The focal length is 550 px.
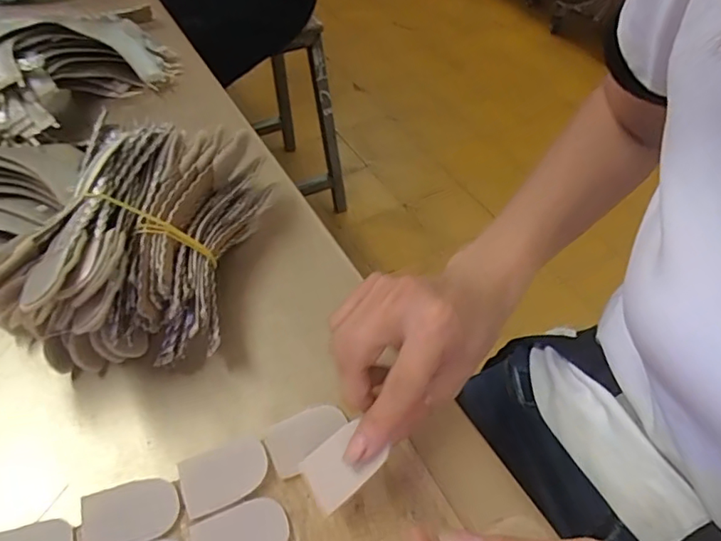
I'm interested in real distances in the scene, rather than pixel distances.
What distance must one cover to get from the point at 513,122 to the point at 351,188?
811 mm

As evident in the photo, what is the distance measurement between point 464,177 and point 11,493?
166.0cm

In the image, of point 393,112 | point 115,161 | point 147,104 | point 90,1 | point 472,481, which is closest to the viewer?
point 472,481

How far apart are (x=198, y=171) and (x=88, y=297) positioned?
12.2 centimetres

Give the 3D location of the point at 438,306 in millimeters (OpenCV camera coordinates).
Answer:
(38, 18, 271)

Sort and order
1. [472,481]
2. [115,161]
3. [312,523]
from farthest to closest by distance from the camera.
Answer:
[115,161], [472,481], [312,523]

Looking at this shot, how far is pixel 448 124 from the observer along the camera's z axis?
1.912m

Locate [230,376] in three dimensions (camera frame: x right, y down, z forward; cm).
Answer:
(-8.1, 6.6, 34.3)

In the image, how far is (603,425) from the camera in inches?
14.03

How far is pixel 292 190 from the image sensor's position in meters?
0.446

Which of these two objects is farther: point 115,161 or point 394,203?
point 394,203

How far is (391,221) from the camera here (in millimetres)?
1488

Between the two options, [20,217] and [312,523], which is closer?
[312,523]

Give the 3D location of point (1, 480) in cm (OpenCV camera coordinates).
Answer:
(-19.6, 11.5, 29.9)

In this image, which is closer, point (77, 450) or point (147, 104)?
point (77, 450)

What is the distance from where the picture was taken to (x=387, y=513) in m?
0.292

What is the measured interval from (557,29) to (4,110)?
2.031 metres

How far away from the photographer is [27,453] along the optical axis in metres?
0.310

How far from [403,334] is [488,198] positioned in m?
1.587

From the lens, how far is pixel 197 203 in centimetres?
38.4

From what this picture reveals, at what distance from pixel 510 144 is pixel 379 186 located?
66.3 centimetres

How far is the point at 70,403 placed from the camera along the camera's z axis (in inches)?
13.05

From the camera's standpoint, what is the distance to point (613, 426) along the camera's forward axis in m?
0.353
